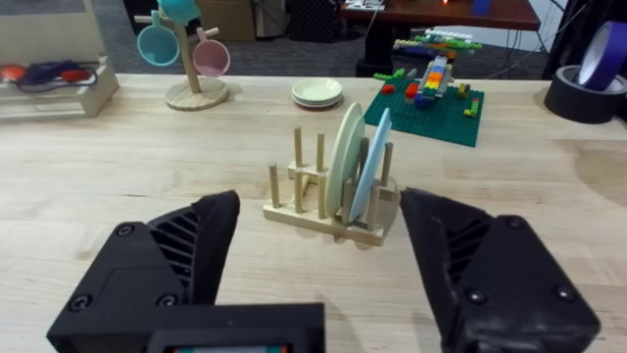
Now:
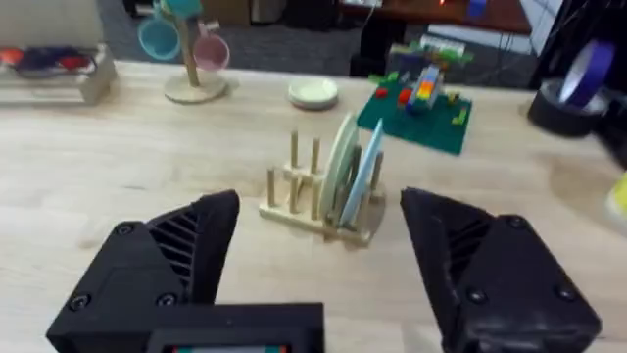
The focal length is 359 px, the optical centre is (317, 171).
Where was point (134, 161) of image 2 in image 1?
[135, 169]
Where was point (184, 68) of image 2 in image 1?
[186, 76]
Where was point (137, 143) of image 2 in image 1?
[138, 151]
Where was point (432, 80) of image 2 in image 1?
[440, 71]
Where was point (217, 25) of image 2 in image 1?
[215, 29]
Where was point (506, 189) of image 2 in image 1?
[527, 178]
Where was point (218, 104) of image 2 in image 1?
[220, 109]
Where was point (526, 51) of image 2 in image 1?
[535, 48]
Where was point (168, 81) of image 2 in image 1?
[170, 90]
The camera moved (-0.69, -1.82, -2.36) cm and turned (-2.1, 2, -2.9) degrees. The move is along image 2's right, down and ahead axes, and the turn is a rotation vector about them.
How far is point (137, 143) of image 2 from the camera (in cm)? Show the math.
Same point in image 1: (138, 151)
Lens distortion: small
With the camera's turn undone = (138, 151) rotated by (2.1, -2, 2.9) degrees = (123, 128)
Parallax in y = 128 − 143 = -15 px
Pixels from centre = 128 − 171 = -43 px
Depth = (focal length × move down − pixels from centre × move ahead) / parallax = (359 × (-1.82) − (-43) × (-2.36)) / (-15) = (-653.38 − 101.48) / (-15) = -754.86 / (-15) = 50.3 cm
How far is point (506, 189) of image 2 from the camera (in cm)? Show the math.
Same point in image 1: (527, 178)
Lens distortion: small
With the camera's turn undone = (527, 178) rotated by (2.1, -2, 2.9) degrees = (510, 175)
Parallax in y = 175 − 189 = -14 px
Pixels from centre = 175 − 171 = 4 px
Depth = (focal length × move down − pixels from centre × move ahead) / parallax = (359 × (-1.82) − 4 × (-2.36)) / (-14) = (-653.38 − (-9.44)) / (-14) = -643.94 / (-14) = 46.0 cm
